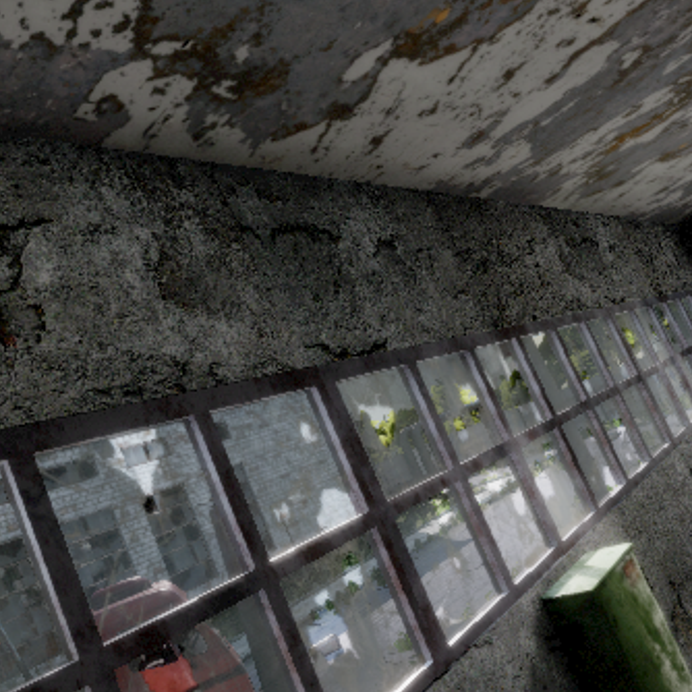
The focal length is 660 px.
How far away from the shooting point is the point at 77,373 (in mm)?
3556

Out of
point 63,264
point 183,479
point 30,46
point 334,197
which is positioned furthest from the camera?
point 183,479

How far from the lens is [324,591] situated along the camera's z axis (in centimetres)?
2686

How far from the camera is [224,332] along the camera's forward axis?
462 centimetres

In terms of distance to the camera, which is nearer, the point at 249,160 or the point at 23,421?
the point at 23,421

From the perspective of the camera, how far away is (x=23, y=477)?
3085 mm

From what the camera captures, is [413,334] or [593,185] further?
[593,185]

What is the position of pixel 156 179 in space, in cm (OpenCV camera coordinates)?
(-139, -118, 479)

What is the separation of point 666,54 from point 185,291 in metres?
5.92

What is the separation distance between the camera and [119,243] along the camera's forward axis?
4.24 meters

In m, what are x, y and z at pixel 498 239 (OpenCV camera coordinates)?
(1.91, -1.32, 9.39)

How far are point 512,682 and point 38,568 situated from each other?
407cm

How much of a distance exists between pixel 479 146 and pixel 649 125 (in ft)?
11.0

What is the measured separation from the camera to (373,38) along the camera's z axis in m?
4.94

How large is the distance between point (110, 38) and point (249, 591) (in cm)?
324

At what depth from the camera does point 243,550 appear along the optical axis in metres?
3.99

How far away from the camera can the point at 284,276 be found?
5.46 m

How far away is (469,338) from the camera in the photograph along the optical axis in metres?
7.58

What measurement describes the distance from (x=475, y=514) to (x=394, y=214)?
128 inches

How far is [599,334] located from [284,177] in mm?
52878

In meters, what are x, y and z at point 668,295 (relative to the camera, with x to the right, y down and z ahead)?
(6.65, -0.92, 15.60)

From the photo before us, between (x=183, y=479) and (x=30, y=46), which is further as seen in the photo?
(x=183, y=479)

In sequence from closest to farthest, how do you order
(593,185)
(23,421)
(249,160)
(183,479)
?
(23,421)
(249,160)
(593,185)
(183,479)
